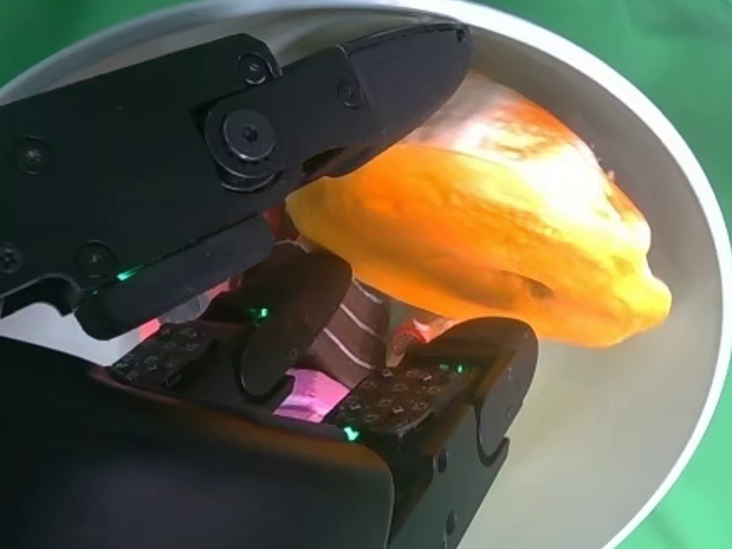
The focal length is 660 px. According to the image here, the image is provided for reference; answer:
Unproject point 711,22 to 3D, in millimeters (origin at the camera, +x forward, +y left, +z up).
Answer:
(214, -114, 83)

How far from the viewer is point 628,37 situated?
21.2 centimetres

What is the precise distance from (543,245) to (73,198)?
108 mm

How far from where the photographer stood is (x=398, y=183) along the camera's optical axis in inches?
6.08

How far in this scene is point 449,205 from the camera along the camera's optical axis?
0.153m

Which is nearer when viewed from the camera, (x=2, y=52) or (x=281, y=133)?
(x=281, y=133)

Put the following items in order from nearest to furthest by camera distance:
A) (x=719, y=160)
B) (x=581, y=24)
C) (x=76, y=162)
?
(x=76, y=162) < (x=581, y=24) < (x=719, y=160)

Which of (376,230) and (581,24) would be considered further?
(581,24)

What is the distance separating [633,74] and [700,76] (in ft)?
0.084

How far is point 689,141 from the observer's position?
0.233 meters

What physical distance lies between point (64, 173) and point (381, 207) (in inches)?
3.65

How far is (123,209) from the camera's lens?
8.0 cm

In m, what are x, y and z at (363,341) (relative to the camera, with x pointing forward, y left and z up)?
(0.220, 0.001, -0.023)

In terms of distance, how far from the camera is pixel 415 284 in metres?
0.177

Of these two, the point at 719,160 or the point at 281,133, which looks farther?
the point at 719,160

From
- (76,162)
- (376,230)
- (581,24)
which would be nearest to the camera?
(76,162)

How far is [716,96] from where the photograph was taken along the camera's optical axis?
0.226m

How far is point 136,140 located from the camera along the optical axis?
3.18 inches

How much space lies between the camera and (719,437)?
0.319 m

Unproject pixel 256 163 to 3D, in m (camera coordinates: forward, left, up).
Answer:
(0.085, 0.014, 0.014)

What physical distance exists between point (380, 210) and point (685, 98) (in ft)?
0.438

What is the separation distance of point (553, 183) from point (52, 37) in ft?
0.474

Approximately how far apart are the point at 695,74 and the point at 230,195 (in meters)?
0.197
